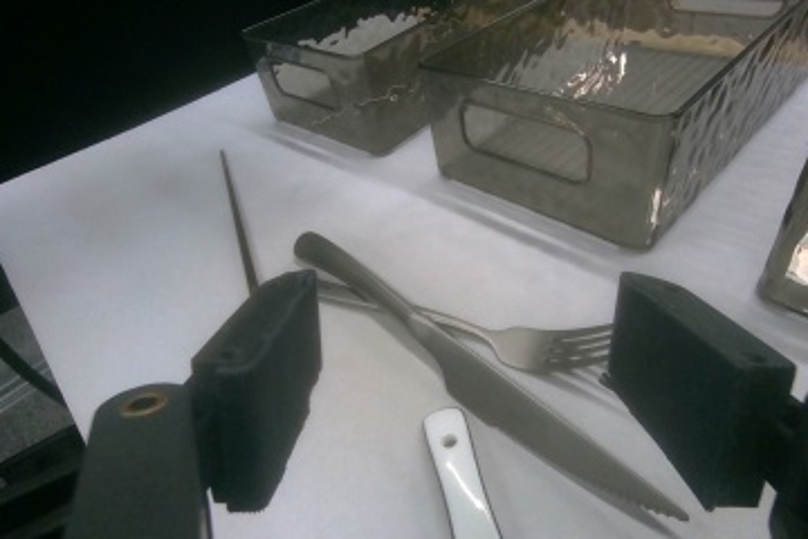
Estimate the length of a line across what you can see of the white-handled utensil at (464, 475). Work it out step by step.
Actual span ≈ 1.4 cm
Endpoints: (441, 482), (478, 471)
Span in pixels = √((478 - 441)² + (482 - 471)²) = 39 px
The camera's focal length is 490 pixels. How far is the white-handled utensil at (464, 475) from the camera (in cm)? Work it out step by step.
Distance from the camera = focal length × actual span / span in pixels = 490 × 1.4 / 39 = 17.6 cm
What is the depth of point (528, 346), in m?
0.221
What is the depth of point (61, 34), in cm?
92.7
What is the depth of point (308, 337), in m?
0.093
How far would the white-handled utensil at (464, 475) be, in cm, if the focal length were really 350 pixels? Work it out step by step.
Distance from the camera = focal length × actual span / span in pixels = 350 × 1.4 / 39 = 12.6 cm
